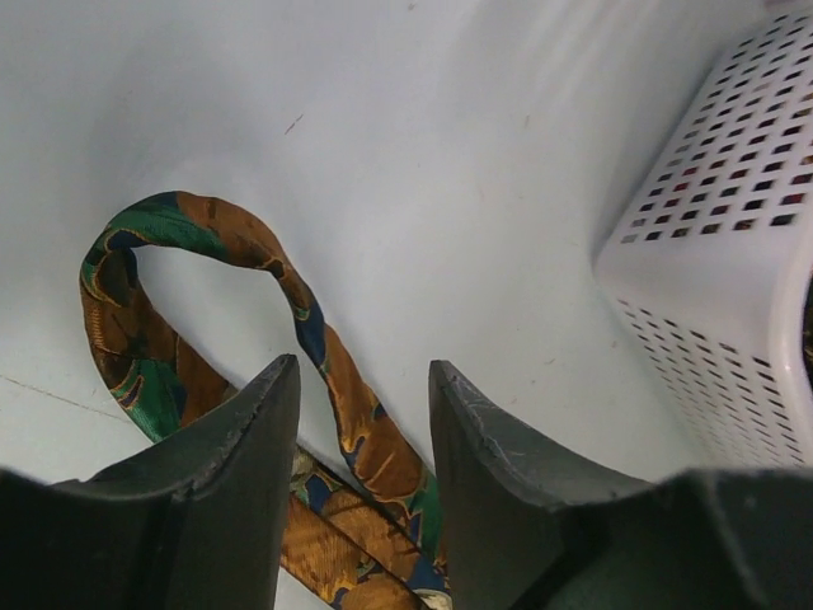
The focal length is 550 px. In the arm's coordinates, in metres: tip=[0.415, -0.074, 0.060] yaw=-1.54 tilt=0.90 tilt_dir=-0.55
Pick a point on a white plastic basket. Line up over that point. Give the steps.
White plastic basket: pixel (718, 238)
Going straight down, the gripper lands at: (276, 336)
Gap right in the image ≈ 0.166 m
Gap up in the image ≈ 0.032 m
Image right, in the arm's axes = (cos(yaw), sin(yaw)) = (cos(-1.54), sin(-1.54)) = (0.031, -1.000)
Image up, in the arm's axes = (-sin(yaw), cos(yaw)) = (1.000, 0.031)
Move = gap right × image right + gap up × image up = 0.166 × (0.031, -1.000) + 0.032 × (1.000, 0.031) = (0.037, -0.165) m
Target = tip + move = (0.415, -0.074) + (0.037, -0.165) = (0.452, -0.239) m
Length of the move = √(0.037² + (-0.165)²) = 0.169 m
Lined up before moving (within 0.02 m)? 0.169 ≥ 0.02, so no
